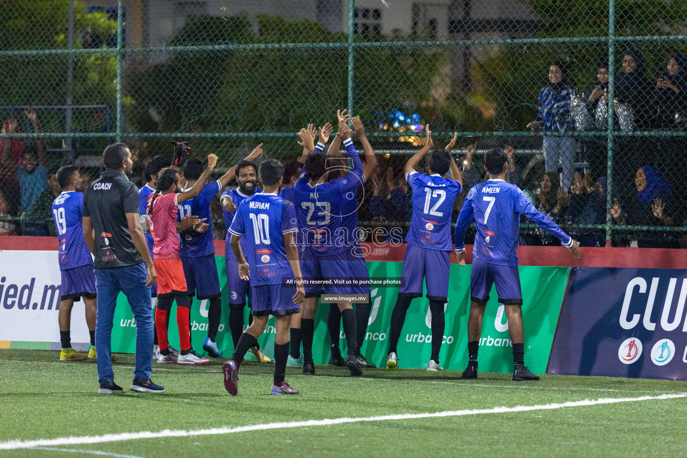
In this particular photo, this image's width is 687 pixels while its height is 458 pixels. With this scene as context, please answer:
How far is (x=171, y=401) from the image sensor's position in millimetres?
13258

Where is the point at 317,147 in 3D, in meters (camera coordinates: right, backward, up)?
(-0.28, -17.97, 0.87)

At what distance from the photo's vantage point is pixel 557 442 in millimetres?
10281

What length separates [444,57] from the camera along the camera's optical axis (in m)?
21.8

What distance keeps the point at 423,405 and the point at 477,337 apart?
174 inches

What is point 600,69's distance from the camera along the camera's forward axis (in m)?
19.2

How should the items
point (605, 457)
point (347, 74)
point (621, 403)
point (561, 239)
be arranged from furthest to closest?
point (347, 74), point (561, 239), point (621, 403), point (605, 457)

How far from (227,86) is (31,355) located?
18.4ft

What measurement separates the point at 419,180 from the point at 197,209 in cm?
288

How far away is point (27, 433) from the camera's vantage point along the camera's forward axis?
34.7 ft

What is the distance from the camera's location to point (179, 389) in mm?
14734

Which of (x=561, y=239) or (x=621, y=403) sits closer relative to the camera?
(x=621, y=403)

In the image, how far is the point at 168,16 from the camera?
28.2m

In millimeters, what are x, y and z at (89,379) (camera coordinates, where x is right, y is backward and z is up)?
(-2440, -16172, -1447)

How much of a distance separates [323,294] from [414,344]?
176cm

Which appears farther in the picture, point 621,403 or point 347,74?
point 347,74

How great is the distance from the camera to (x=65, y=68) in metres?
25.7

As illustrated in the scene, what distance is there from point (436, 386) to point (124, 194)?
3.59 m

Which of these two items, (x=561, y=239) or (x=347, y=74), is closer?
(x=561, y=239)

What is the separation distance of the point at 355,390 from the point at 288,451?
17.4ft

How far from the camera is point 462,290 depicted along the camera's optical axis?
62.2 ft

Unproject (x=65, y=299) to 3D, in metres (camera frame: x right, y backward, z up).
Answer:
(-3.25, -19.66, -0.82)

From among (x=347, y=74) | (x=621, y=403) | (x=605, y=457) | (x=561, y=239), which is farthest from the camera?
(x=347, y=74)
